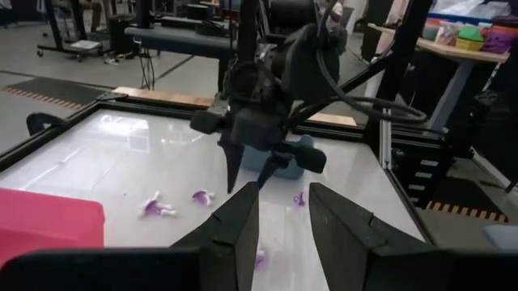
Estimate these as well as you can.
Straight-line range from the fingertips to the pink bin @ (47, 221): 376mm.
